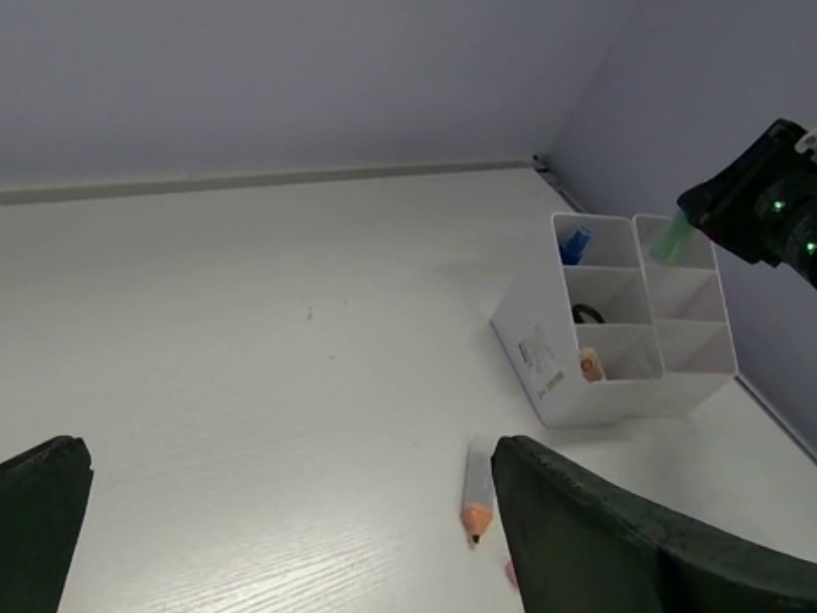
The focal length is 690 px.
[INFO] object width the white organizer tray at column 665, row 341 (meters): 0.22
[INFO] the orange-tipped marker at column 477, row 513 vs the white organizer tray at column 665, row 341 nearer: orange-tipped marker
